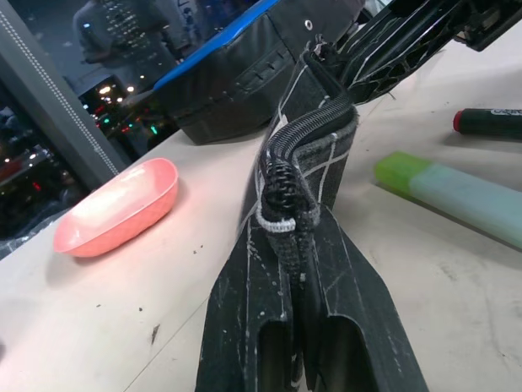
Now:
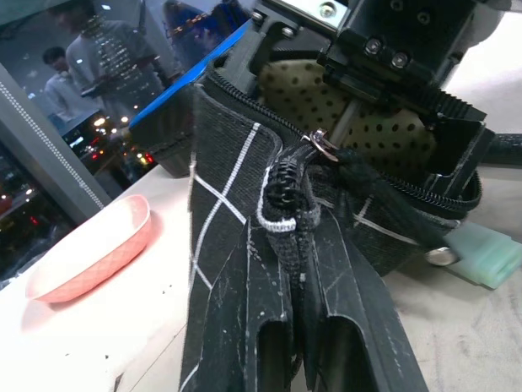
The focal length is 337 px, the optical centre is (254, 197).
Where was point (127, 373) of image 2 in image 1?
[164, 324]
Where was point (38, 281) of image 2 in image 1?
[63, 237]
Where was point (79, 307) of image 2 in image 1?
[106, 264]
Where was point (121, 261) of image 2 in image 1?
[148, 221]
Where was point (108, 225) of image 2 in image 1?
[129, 187]
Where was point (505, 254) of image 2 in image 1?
out of view
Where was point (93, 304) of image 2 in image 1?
[120, 261]
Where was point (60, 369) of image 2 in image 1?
[94, 318]
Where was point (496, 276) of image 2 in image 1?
out of view
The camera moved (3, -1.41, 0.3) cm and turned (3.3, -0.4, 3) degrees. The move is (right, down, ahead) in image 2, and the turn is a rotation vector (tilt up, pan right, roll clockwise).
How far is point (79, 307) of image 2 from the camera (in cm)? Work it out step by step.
Match in image 1: (106, 264)
Lens distortion: small
Corrected for the turn = (106, 264) rotated by (-3.3, 0.4, -3) degrees = (111, 292)
Parallax in x = 111 - 79 = 32 px
Pixels from centre = 111 - 254 = -143 px
Depth = (focal length * move right - pixels from centre * move ahead) / parallax = (337 * 3 - (-143) * 0.3) / 32 = (1011 - (-42.9)) / 32 = 1053.9 / 32 = 32.9 cm
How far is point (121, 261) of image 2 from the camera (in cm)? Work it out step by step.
Match in image 1: (148, 221)
Lens distortion: small
Corrected for the turn = (148, 221) rotated by (-3.3, 0.4, -3) degrees = (152, 246)
Parallax in x = 152 - 121 = 31 px
Pixels from centre = 152 - 254 = -102 px
Depth = (focal length * move right - pixels from centre * move ahead) / parallax = (337 * 3 - (-102) * 0.3) / 31 = (1011 - (-30.6)) / 31 = 1041.6 / 31 = 33.6 cm
